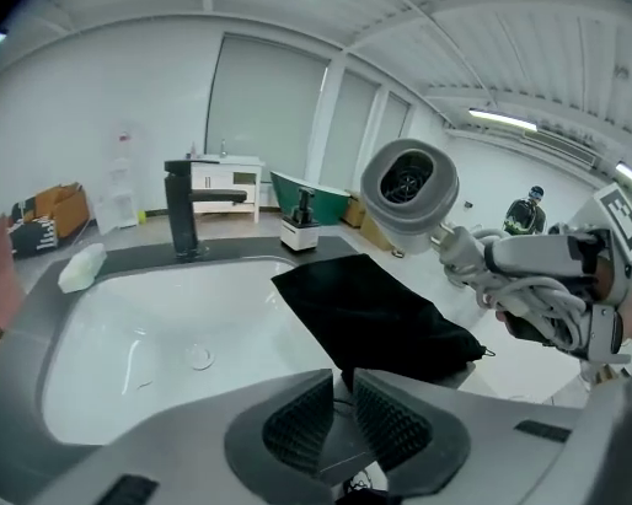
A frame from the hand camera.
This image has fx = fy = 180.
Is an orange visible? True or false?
False
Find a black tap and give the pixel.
column 187, row 207
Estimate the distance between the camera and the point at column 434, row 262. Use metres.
2.54 meters
